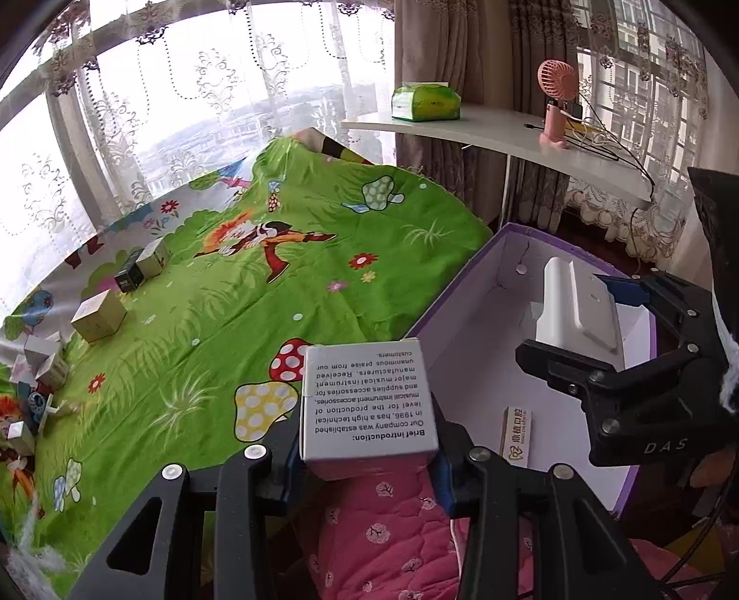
By my estimate, point [274, 103] is 60.2 centimetres from the camera.
The distance between the lens and point [513, 95] is 94.6 centimetres.
The z-distance from the camera to point [222, 274] is 37.0 centimetres.
Looking through the camera, point [188, 394] is about 23.3 centimetres away.
Relative to the camera, point [262, 164] sits at a depth of 51.8 centimetres.
Relative to the camera, point [359, 170] sits at a depth of 42.3 centimetres.
